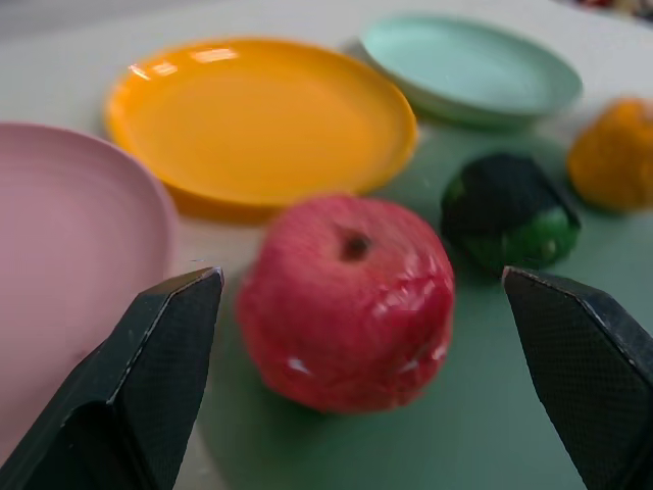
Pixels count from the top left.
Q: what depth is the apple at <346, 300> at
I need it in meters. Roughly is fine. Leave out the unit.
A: 0.11
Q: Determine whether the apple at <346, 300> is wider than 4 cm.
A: yes
